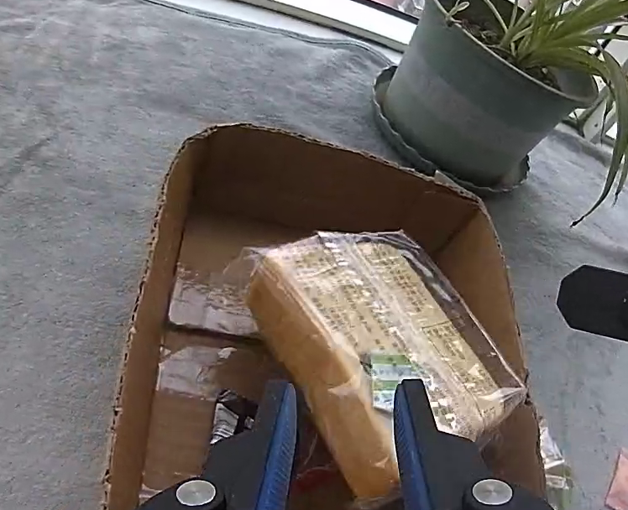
From the camera's viewpoint, is the surface at (x=355, y=318) closer in than the surface at (x=479, y=143)? Answer yes or no. -> yes
From the camera's viewpoint, is the surface at (x=179, y=420) closer in than the surface at (x=610, y=210)? Answer yes or no. -> yes
what depth is the surface at (x=262, y=150) at
A rough figure will do. Spell it out. -> two hundred fifty-six millimetres
The surface at (x=384, y=165) — depth? A rough figure will do. Spell it out. -> two hundred sixty-five millimetres
How far back from the lens is the surface at (x=235, y=231)? A rough figure will do. Spell it out. -> two hundred seventy-eight millimetres
Determine the distance from the surface at (x=384, y=165) to the surface at (x=479, y=143). A rough figure will do. Spell it out. -> one hundred seventeen millimetres
